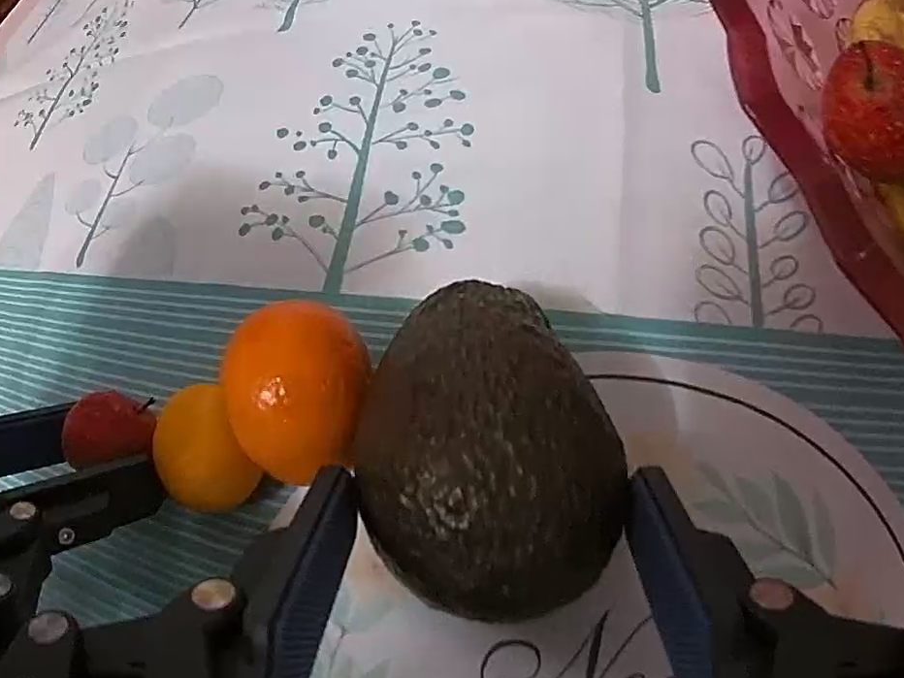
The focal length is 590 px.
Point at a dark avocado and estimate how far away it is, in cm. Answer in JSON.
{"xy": [490, 468], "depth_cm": 9.9}
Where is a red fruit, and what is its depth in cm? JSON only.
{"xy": [884, 113], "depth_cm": 10.5}
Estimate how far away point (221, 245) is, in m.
0.195
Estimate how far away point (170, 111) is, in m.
0.233
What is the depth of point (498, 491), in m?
0.098
